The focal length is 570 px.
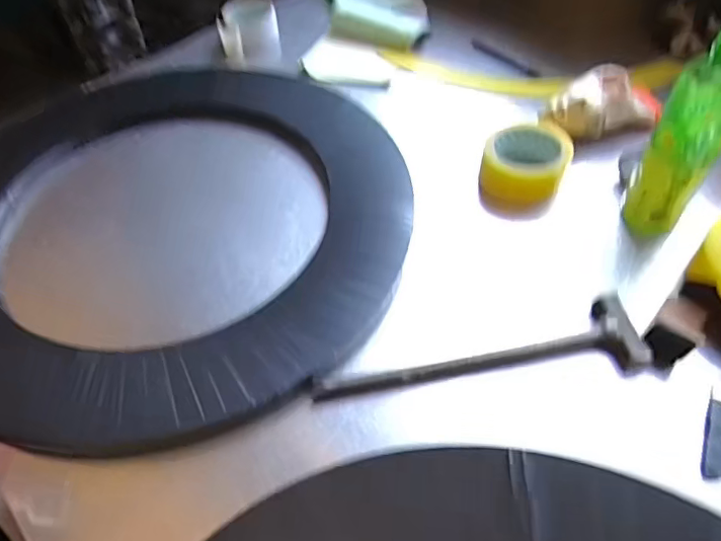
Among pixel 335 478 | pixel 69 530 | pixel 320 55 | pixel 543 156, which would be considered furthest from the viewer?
pixel 320 55

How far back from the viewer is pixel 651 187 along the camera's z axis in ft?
2.01

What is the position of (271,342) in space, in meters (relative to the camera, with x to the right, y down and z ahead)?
(-0.085, 0.069, 0.535)

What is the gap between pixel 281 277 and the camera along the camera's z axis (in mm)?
601

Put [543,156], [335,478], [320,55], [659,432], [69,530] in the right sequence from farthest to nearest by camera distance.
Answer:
[320,55] → [543,156] → [69,530] → [659,432] → [335,478]

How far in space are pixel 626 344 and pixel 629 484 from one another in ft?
0.55

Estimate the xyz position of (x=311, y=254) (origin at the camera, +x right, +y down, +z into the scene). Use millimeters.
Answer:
(-54, -17, 620)

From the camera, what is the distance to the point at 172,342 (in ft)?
1.76

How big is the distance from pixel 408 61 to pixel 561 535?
0.72 metres

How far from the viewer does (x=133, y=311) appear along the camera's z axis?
1.856 feet

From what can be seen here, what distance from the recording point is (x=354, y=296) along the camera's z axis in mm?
562

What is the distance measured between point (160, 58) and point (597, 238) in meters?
0.72

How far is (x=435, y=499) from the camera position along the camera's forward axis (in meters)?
0.41

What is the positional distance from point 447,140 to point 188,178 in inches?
13.75

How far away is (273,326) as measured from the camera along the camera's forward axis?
1.809ft

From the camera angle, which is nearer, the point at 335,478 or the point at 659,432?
the point at 335,478

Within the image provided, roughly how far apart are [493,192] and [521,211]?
39mm

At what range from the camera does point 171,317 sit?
559 millimetres

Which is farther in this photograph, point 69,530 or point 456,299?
point 456,299

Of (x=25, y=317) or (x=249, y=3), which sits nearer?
(x=25, y=317)

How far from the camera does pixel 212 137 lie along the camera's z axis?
77.7 cm

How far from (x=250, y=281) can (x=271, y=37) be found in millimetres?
527

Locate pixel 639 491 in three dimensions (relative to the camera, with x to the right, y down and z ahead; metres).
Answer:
(0.185, 0.147, 0.392)
